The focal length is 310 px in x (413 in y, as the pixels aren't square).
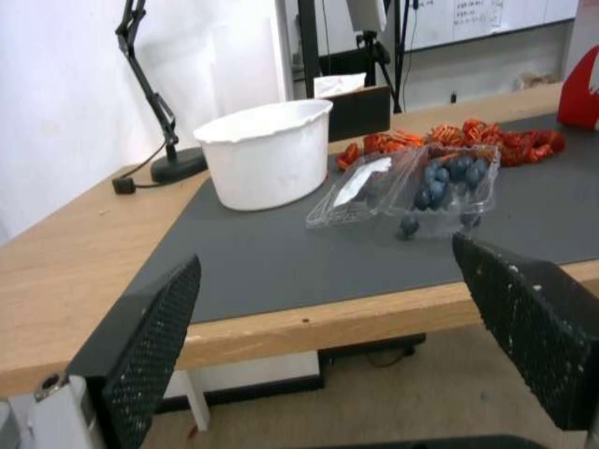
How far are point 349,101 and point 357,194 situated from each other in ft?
1.192

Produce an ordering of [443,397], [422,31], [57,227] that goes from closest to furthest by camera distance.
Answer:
[57,227] → [443,397] → [422,31]

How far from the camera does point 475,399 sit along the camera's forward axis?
1049 mm

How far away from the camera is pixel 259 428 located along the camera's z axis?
1.106m

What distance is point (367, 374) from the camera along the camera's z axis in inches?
47.14

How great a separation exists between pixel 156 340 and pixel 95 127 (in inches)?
37.17

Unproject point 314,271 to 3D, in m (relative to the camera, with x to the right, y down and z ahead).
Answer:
(0.016, 0.034, 0.313)

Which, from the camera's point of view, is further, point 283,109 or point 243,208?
point 283,109

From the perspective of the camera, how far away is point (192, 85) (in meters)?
0.814

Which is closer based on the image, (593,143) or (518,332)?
(518,332)

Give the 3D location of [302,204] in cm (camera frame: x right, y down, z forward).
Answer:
(0.5, -2.6, 45.3)

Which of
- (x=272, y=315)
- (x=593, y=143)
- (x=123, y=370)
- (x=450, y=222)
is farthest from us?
(x=593, y=143)

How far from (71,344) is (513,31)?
3047 millimetres

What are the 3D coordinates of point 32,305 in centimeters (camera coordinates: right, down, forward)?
(-31.6, 7.0, 35.3)

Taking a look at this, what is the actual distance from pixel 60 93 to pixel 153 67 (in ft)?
0.856

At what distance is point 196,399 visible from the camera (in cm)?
111.0

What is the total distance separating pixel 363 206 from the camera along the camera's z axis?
0.353m

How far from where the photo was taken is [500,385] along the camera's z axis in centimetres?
106.8

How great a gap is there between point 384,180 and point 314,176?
0.118m

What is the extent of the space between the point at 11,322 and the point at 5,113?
75.0cm

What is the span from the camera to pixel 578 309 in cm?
7.1

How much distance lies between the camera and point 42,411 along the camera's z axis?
60 millimetres

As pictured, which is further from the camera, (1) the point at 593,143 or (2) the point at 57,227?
(2) the point at 57,227
